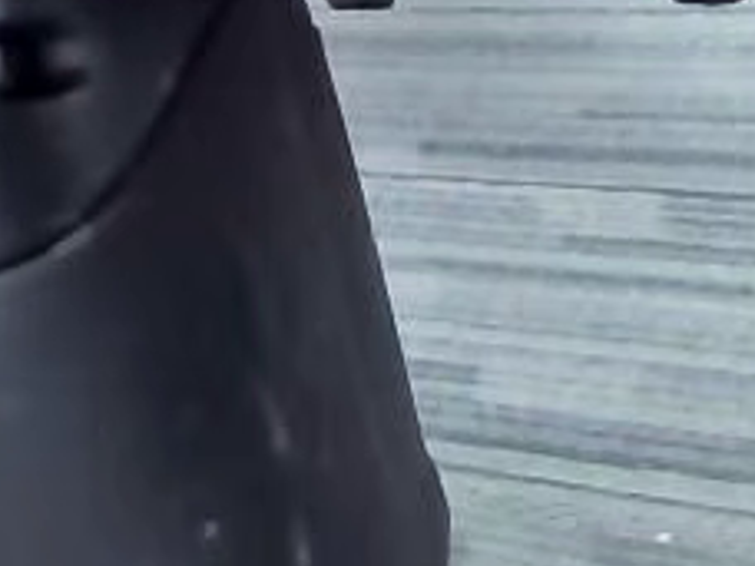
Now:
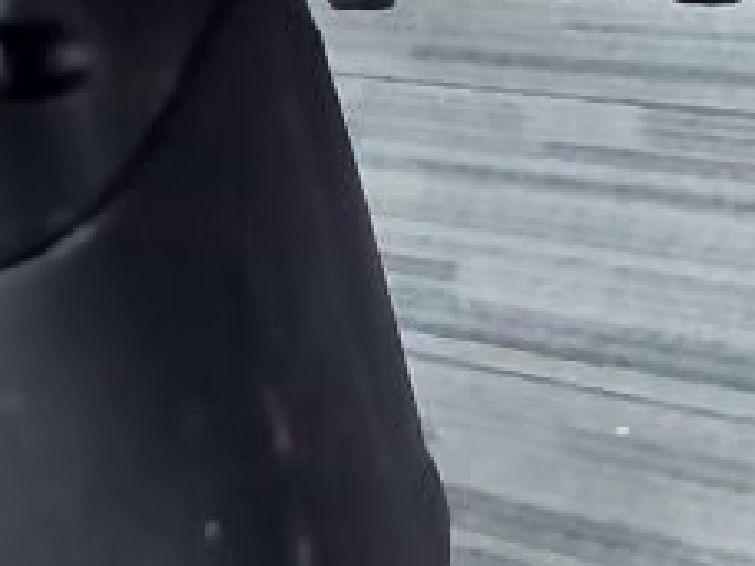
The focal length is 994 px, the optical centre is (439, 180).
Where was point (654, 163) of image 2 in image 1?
[674, 254]
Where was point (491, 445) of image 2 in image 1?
[526, 558]
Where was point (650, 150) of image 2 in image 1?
[672, 239]
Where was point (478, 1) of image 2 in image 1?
[486, 92]
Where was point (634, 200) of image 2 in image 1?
[656, 293]
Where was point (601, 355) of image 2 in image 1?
[634, 457]
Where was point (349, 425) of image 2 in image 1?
on the gripper
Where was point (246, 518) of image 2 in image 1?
on the gripper
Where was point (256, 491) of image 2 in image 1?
on the gripper
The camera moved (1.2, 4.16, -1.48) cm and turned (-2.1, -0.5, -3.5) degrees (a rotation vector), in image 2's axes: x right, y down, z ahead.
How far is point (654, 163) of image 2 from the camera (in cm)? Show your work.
In image 1: (674, 254)
Lens distortion: small
Without the rotation = (674, 254) rotated by (2.1, 0.5, 3.5) degrees = (679, 232)
Parallax in y = 232 - 163 = 69 px
Pixels from centre = 232 - 180 = 52 px
Depth = (focal length * move down - pixels from centre * move ahead) / parallax = (994 * 4.16 - 52 * (-1.48)) / 69 = (4135.04 - (-76.96)) / 69 = 4212 / 69 = 61.0 cm
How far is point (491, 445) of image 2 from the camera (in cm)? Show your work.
In image 1: (526, 558)
Lens distortion: small
Without the rotation = (526, 558) rotated by (2.1, 0.5, 3.5) degrees = (512, 522)
Parallax in y = 522 - 445 = 77 px
Pixels from centre = 522 - 180 = 342 px
Depth = (focal length * move down - pixels from centre * move ahead) / parallax = (994 * 4.16 - 342 * (-1.48)) / 77 = (4135.04 - (-506.16)) / 77 = 4641.2 / 77 = 60.3 cm
